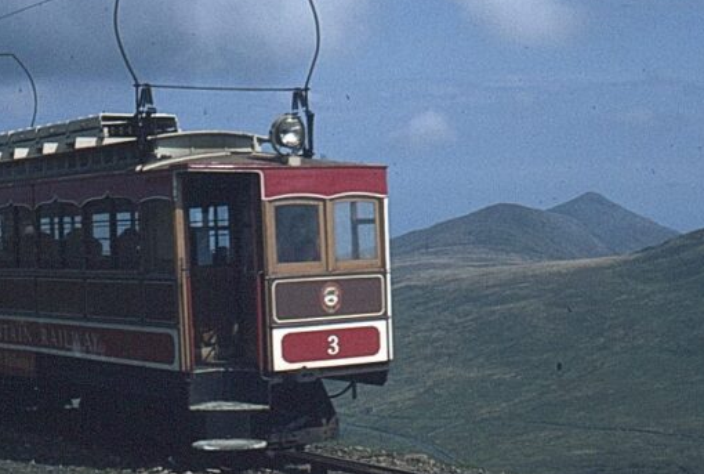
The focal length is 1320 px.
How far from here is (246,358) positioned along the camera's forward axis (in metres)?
14.9

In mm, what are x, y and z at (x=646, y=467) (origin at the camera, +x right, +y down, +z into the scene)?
(3802, 2975, 17138)

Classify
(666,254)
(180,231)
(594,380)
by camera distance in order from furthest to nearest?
(666,254)
(594,380)
(180,231)

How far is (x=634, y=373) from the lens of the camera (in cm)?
2367

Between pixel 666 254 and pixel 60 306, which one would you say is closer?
pixel 60 306

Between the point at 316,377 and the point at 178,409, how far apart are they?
1.78 meters

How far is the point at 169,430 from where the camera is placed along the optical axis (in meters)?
15.7

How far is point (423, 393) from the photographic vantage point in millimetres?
24665

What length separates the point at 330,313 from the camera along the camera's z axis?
14.7m

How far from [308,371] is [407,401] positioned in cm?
1033

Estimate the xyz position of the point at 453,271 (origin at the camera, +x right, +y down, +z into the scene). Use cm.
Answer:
(283, 96, 3700)

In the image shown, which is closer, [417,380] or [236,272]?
[236,272]

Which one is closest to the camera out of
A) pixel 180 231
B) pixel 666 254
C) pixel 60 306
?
pixel 180 231

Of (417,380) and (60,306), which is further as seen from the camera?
(417,380)

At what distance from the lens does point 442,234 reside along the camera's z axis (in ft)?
152

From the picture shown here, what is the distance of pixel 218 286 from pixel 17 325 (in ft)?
14.3

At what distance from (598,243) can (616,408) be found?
88.2 ft

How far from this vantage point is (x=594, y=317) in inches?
1082

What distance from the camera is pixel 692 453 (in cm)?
1777

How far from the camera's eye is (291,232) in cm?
1456

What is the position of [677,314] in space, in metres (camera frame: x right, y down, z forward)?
(6.42, 1.53, 26.26)

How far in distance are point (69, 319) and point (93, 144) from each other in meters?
2.24

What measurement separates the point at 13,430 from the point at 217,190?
5657 mm
